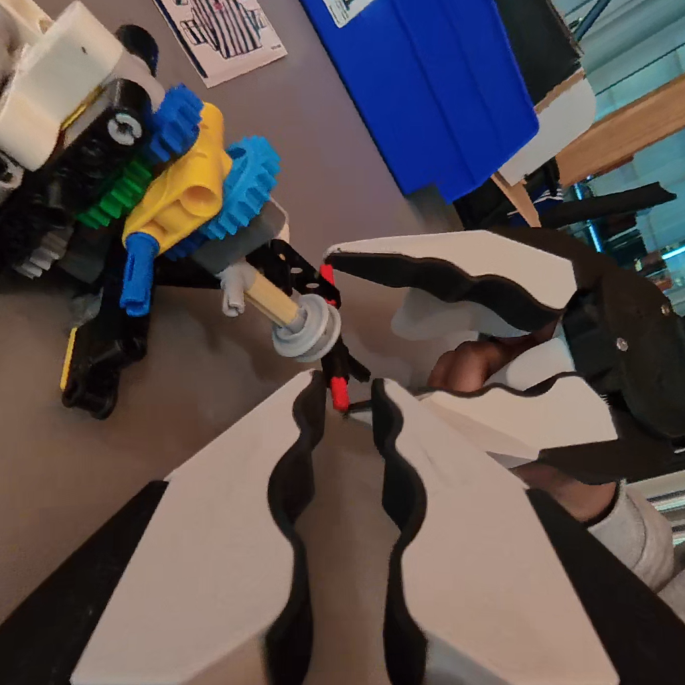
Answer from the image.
**Question:** I need to know: is the spot at (550,147) nearer the camera than the spot at (329,619) is?
**Answer:** No

**Question:** Can you tell how much farther the camera is from the spot at (612,394) than from the spot at (495,391)? A rough figure will do. Answer in a sentence.
**Answer:** The range offset of the spot at (612,394) beyond the spot at (495,391) is 3 cm.

**Question:** Need depth of the spot at (47,105) from the camera. A rough figure will do. Answer in a sentence.
**Answer:** Relative to the camera, the spot at (47,105) sits at a depth of 10 cm.

